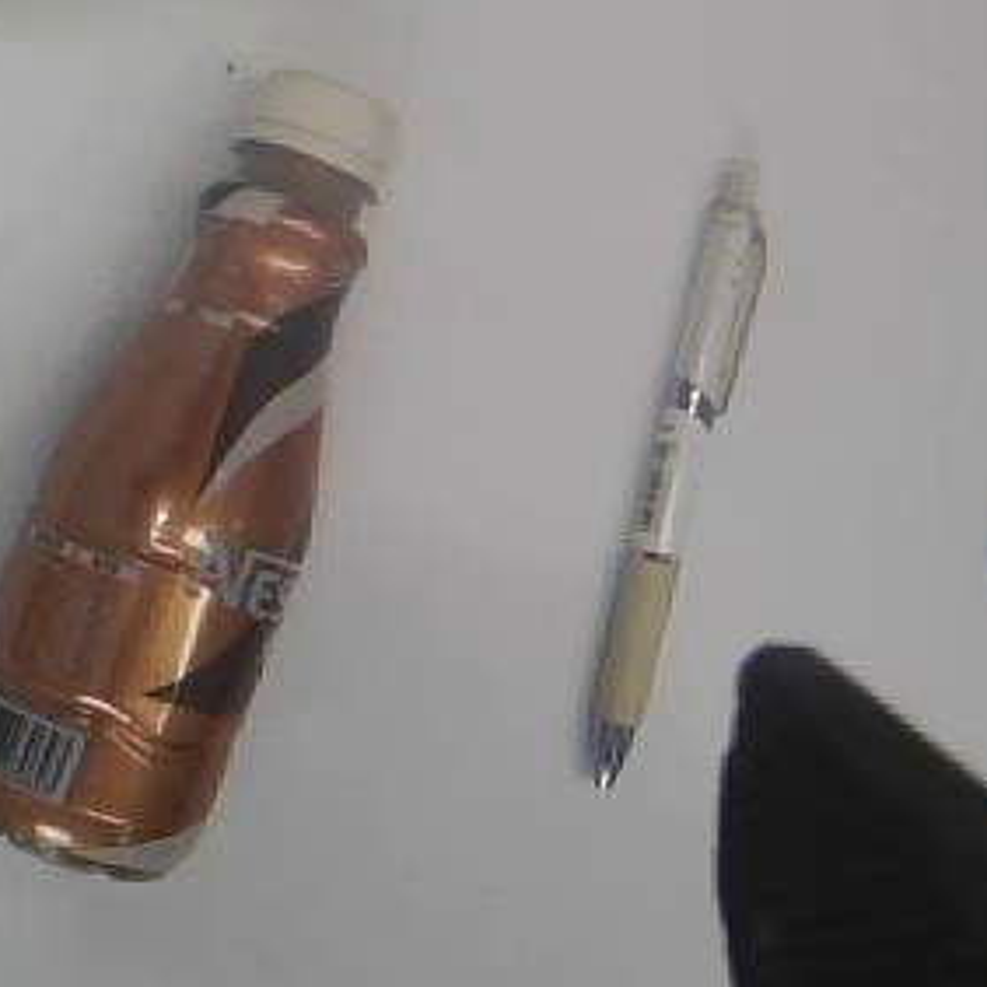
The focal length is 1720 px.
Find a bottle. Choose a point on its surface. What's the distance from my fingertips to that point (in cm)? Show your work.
Where the fingertips would meet: pixel (290, 775), depth ≈ 12.0 cm
Bottle: pixel (89, 729), depth ≈ 32.9 cm
Forward = object depth - fingertip depth = 32.9 - 12.0 = 20.9 cm
Right of the fingertips ≈ -3.4 cm
Down from the fingertips ≈ 4.6 cm
Total distance = sqrt(forward^2 + right^2 + down^2) = sqrt(20.9^2 + (-3.4)^2 + 4.6^2) = 21.7 cm
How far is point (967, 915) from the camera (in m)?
0.085
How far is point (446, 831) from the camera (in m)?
0.397
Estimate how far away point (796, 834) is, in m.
0.104
